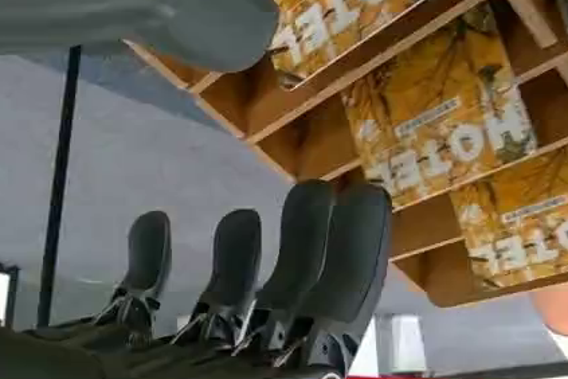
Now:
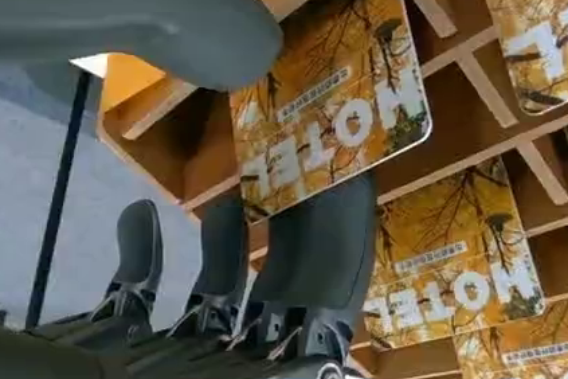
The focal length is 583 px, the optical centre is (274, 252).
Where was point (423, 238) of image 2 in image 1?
[420, 99]
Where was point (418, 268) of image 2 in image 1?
[416, 128]
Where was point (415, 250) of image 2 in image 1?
[413, 112]
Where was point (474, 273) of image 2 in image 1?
[468, 125]
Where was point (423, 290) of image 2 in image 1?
[422, 149]
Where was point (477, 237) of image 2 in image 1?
[470, 90]
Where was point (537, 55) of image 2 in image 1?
out of view
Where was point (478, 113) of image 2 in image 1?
out of view
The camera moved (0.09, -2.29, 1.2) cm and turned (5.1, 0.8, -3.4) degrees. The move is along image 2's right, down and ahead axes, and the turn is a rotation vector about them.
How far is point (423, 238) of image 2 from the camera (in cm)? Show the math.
Match in image 1: (420, 99)
Lens distortion: small
With the camera's turn undone = (420, 99) rotated by (-5.1, -0.8, 3.4) degrees = (416, 162)
Shift in y = 162 - 238 = -76 px
Pixels from centre = 162 - 252 = -90 px
Depth = (focal length · move down - pixels from centre · move ahead) / shift = (583 · (-2.29) - (-90) · 1.2) / (-76) = (-1335.07 - (-108)) / (-76) = -1227.07 / (-76) = 16.1 cm
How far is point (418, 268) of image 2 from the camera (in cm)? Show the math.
Match in image 1: (416, 128)
Lens distortion: small
With the camera's turn undone = (416, 128) rotated by (-5.1, -0.8, 3.4) degrees = (411, 190)
Shift in y = 190 - 268 = -78 px
Pixels from centre = 190 - 252 = -62 px
Depth = (focal length · move down - pixels from centre · move ahead) / shift = (583 · (-2.29) - (-62) · 1.2) / (-78) = (-1335.07 - (-74.4)) / (-78) = -1260.67 / (-78) = 16.2 cm
